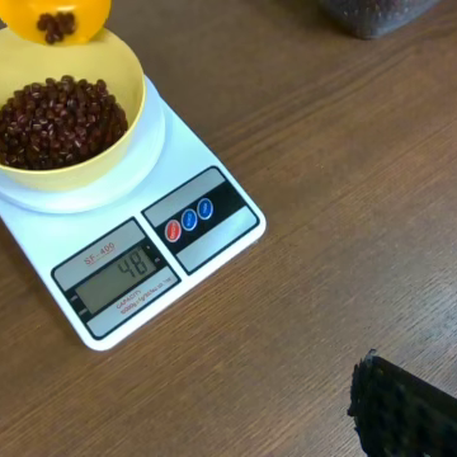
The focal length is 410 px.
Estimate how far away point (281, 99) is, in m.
0.37
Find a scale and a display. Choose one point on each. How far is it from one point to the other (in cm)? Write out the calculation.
Scale: pixel (126, 239), depth: about 28.2 cm
Display: pixel (132, 267), depth: about 27.8 cm
Gap in the image plane: about 1.9 cm
Depth gap = 28.2 - 27.8 = 0.4 cm
Straight-line distance = sqrt(gap in the image plane^2 + depth gap^2) = sqrt(1.9^2 + 0.4^2) = 1.9 cm
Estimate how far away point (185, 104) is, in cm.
35.9
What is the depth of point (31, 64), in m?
0.29
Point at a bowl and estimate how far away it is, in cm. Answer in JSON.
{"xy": [8, 62], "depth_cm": 28.1}
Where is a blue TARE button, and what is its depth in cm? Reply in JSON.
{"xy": [206, 205], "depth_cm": 29.8}
